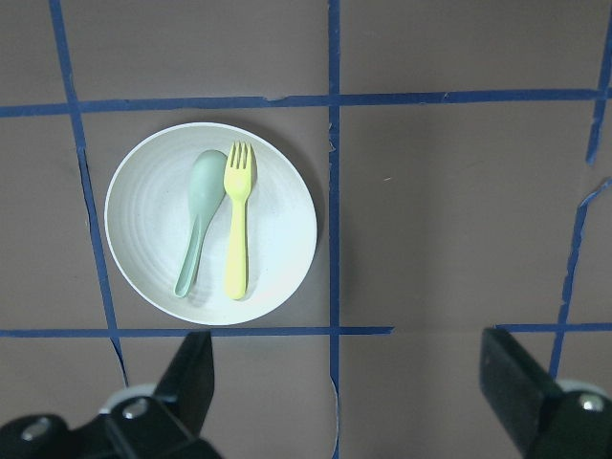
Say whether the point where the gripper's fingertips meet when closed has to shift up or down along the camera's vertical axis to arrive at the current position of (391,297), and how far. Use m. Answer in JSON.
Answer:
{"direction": "down", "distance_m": 0.033}

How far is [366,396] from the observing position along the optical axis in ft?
1.642

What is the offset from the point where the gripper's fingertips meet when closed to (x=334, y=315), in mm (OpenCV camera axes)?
(10, 53, 313)

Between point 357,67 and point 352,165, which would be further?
point 352,165

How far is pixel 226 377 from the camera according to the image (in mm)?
498

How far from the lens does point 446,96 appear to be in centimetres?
40.2

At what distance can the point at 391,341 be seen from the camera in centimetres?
47.9

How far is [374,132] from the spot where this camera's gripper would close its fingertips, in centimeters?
28.7

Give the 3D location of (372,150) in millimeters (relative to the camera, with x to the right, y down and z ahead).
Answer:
(55, -73, 418)

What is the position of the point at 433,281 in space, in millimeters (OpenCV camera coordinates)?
(123, 54, 457)

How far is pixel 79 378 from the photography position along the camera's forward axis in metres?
0.500

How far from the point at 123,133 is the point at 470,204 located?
336 mm

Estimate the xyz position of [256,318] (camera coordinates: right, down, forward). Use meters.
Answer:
(-0.061, 0.096, 0.476)

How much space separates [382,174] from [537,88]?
156 millimetres

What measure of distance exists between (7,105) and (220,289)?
0.261 m

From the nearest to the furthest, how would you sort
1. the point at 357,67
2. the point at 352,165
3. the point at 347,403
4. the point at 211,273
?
the point at 357,67
the point at 352,165
the point at 211,273
the point at 347,403

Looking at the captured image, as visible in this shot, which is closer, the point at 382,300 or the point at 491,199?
the point at 491,199

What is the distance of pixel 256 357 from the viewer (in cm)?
48.9

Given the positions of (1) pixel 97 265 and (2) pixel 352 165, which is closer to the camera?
(2) pixel 352 165

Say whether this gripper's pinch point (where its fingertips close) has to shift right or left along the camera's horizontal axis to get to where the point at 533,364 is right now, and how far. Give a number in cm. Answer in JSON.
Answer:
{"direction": "right", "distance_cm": 4.6}

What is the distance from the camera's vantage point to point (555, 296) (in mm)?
460

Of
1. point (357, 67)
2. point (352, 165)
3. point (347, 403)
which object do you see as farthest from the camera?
point (347, 403)

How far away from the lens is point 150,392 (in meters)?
0.110

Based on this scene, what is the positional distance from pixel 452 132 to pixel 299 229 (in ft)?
0.555

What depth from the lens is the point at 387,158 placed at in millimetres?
420

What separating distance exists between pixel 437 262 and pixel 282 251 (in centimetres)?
15.6

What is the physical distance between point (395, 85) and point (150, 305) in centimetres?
33.1
